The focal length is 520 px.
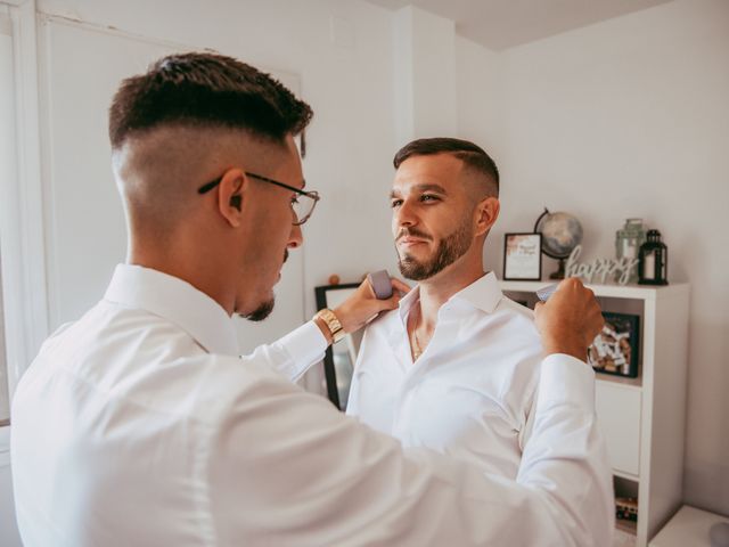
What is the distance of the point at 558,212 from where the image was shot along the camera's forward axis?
10.1 ft

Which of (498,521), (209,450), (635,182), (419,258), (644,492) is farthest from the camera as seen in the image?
(635,182)

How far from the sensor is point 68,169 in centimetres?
181

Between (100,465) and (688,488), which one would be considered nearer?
(100,465)

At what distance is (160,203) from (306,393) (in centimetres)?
36

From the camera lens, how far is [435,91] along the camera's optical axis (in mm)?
2910

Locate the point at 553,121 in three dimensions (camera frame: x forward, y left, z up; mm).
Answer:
(3201, -1171, 945)

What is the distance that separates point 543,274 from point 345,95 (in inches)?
64.5

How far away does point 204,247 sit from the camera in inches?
30.3

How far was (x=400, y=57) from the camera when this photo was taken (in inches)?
112

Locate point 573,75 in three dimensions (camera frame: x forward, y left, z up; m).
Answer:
(3.10, -1.26, 1.19)

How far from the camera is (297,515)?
23.3 inches

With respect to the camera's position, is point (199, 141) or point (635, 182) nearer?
point (199, 141)

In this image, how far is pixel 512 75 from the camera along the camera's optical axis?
11.1ft

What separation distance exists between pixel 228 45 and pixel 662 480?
288 centimetres

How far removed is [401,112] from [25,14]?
1770 millimetres

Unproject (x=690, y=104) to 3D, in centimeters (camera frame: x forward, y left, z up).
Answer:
(267, -169, 88)

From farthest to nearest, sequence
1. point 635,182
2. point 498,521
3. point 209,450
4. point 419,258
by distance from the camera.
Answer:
point 635,182, point 419,258, point 498,521, point 209,450

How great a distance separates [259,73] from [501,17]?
8.30 ft

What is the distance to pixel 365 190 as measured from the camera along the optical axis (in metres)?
2.77

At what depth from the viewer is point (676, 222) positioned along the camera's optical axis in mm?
2727

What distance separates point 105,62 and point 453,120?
1870 mm

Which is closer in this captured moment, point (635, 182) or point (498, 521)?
point (498, 521)
